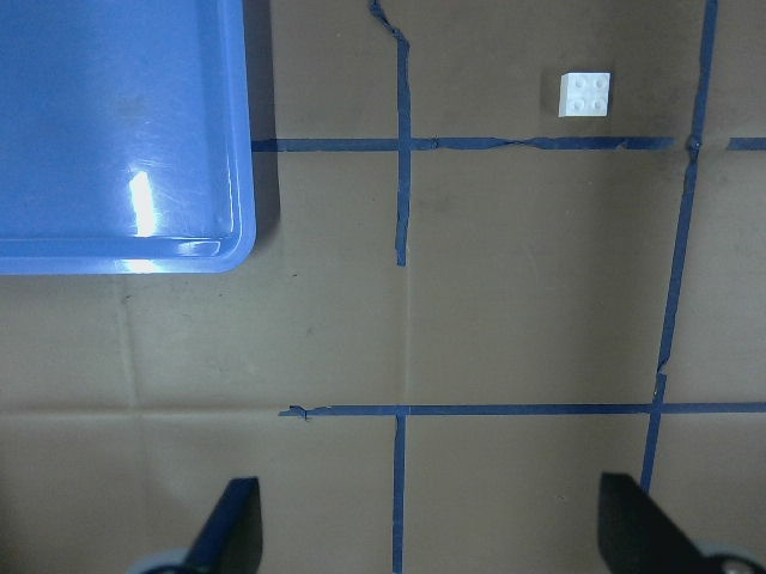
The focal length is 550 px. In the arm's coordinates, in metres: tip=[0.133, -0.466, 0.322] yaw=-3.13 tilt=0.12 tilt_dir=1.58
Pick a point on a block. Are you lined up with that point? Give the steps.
Block: pixel (583, 89)
Going straight down, the gripper lands at: (400, 275)
Error right in the image ≈ 0.141 m
Error up in the image ≈ 0.149 m
Image right, in the arm's axes = (cos(yaw), sin(yaw)) = (cos(-3.13), sin(-3.13)) = (-1.000, -0.012)
Image up, in the arm's axes = (-sin(yaw), cos(yaw)) = (0.012, -1.000)
Move = error right · image right + error up · image up = 0.141 · (-1.000, -0.012) + 0.149 · (0.012, -1.000) = (-0.139, -0.151) m
Goal = tip + move = (0.133, -0.466) + (-0.139, -0.151) = (-0.006, -0.617) m
Length of the move = √((-0.139)² + (-0.151)²) = 0.205 m
Lined up (within 0.02 m)? 0.205 ≥ 0.02, so no
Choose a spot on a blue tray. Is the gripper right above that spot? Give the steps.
Blue tray: pixel (126, 162)
Going straight down, the gripper lands at: (400, 275)
Error right in the image ≈ -0.224 m
Error up in the image ≈ 0.101 m
Image right, in the arm's axes = (cos(yaw), sin(yaw)) = (cos(-3.13), sin(-3.13)) = (-1.000, -0.012)
Image up, in the arm's axes = (-sin(yaw), cos(yaw)) = (0.012, -1.000)
Move = error right · image right + error up · image up = -0.224 · (-1.000, -0.012) + 0.101 · (0.012, -1.000) = (0.225, -0.098) m
Goal = tip + move = (0.133, -0.466) + (0.225, -0.098) = (0.358, -0.564) m
Length of the move = √(0.225² + (-0.098)²) = 0.245 m
Lined up (within 0.02 m)? 0.245 ≥ 0.02, so no
